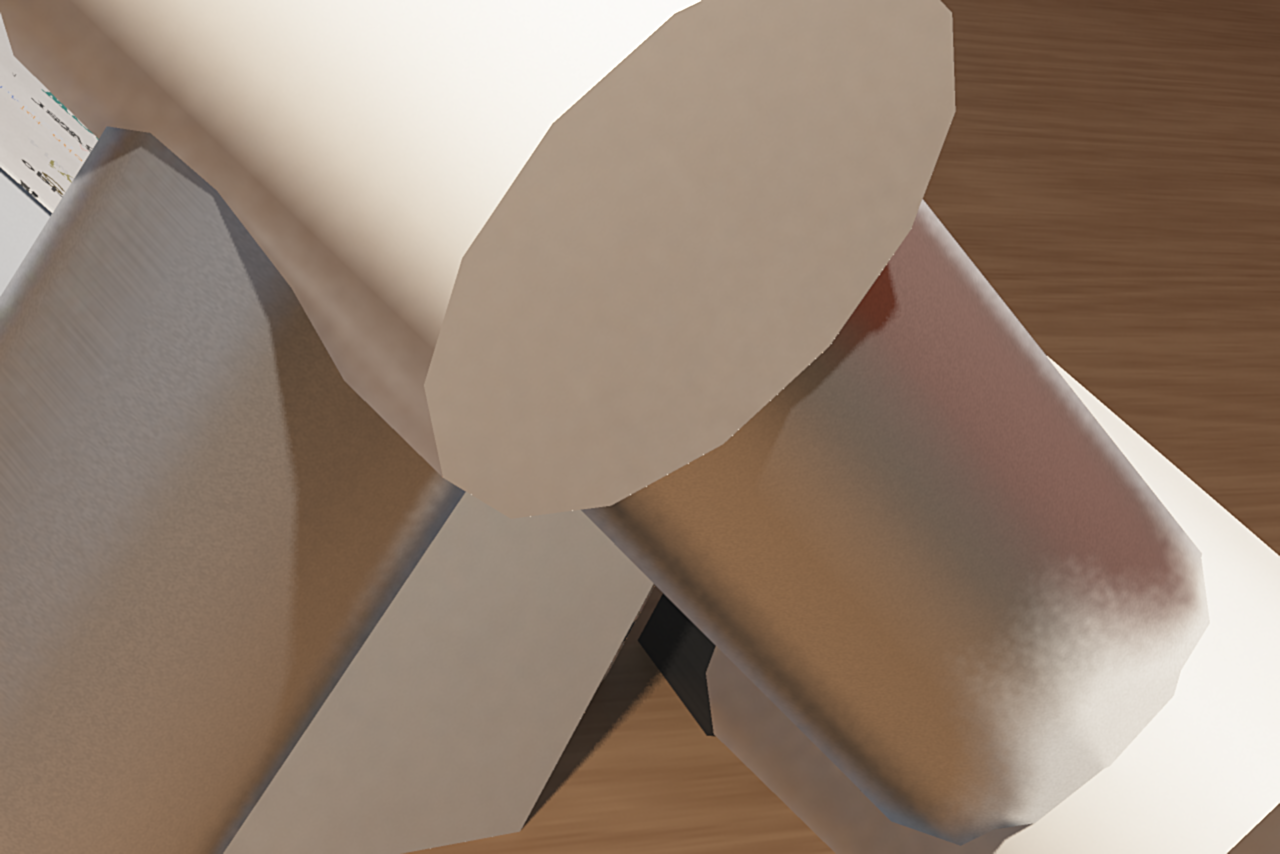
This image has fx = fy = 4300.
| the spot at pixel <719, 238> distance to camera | 25.1 inches |
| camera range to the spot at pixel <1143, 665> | 30.5 inches |
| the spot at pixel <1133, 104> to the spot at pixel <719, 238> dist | 56.2 inches |
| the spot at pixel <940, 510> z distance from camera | 28.3 inches |
